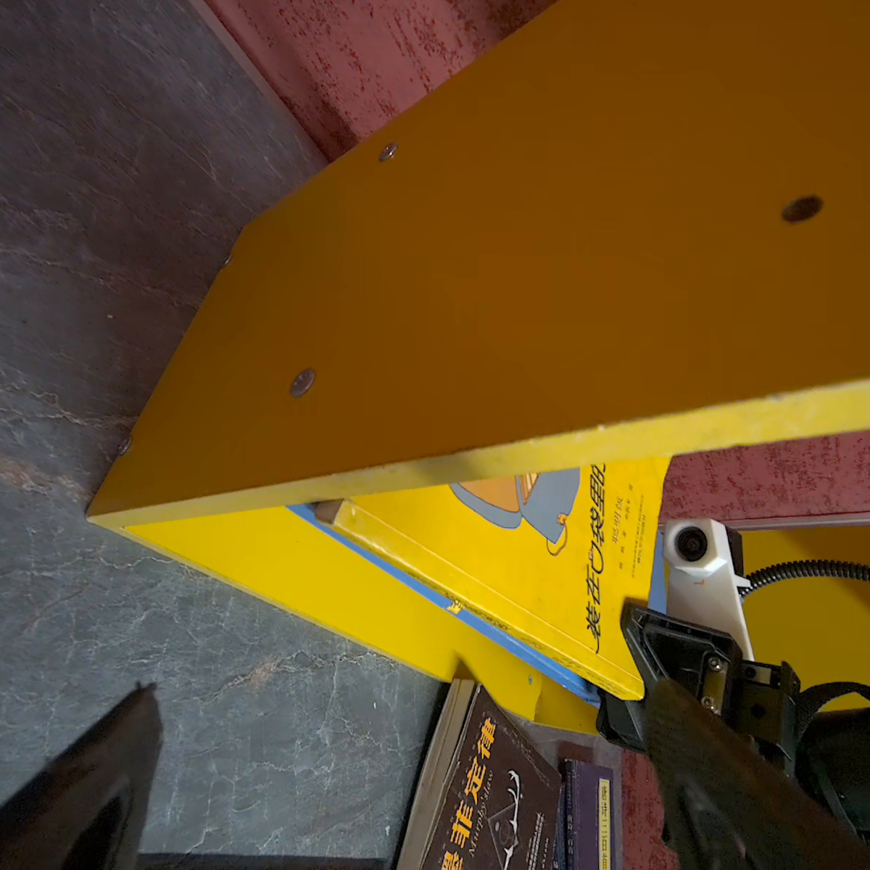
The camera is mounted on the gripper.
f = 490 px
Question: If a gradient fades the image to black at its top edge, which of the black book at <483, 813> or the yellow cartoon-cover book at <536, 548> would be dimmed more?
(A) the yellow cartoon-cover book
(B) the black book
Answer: A

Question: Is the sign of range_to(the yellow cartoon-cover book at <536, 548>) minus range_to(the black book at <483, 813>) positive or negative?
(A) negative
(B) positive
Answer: A

